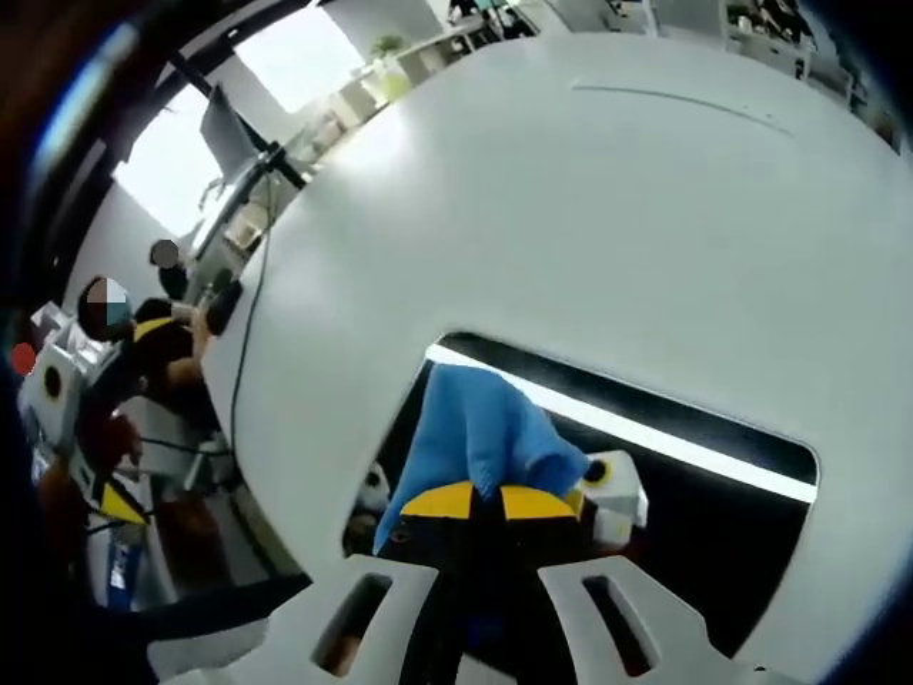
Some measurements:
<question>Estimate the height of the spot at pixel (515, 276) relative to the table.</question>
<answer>0 millimetres.</answer>
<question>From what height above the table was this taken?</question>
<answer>143 millimetres.</answer>
